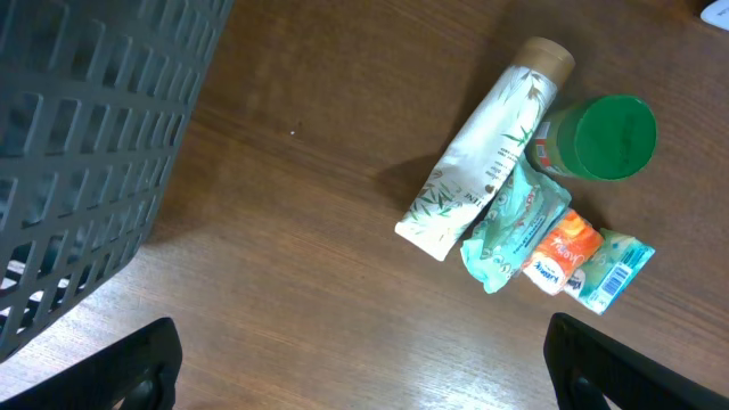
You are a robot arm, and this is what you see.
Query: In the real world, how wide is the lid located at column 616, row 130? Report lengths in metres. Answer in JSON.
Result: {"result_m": 0.065}
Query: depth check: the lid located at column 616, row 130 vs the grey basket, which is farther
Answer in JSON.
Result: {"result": "lid"}
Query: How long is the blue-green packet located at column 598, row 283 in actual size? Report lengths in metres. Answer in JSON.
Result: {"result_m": 0.074}
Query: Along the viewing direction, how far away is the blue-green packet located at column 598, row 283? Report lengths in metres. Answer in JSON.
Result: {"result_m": 0.334}
